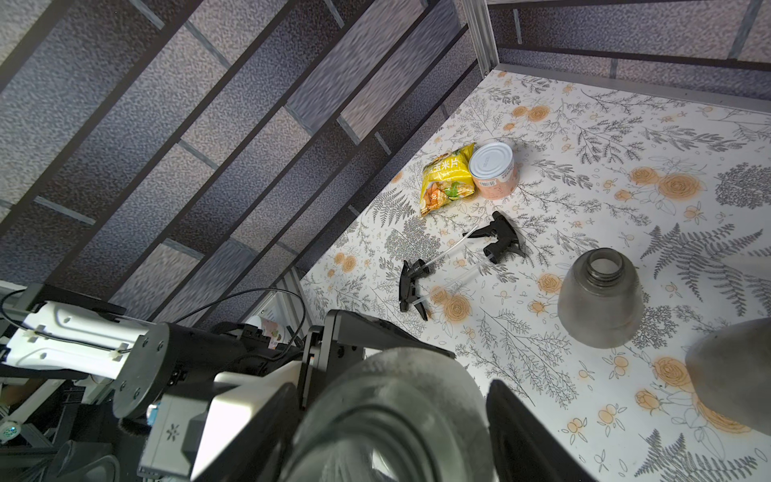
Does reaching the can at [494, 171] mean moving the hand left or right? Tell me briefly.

Right, as far as I can tell.

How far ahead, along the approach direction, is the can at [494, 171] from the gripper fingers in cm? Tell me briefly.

That'd be 39.7 centimeters.

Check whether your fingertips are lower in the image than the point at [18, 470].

No.

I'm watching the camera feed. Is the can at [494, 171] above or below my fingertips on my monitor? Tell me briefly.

In the image, the can at [494, 171] is above the fingertips.

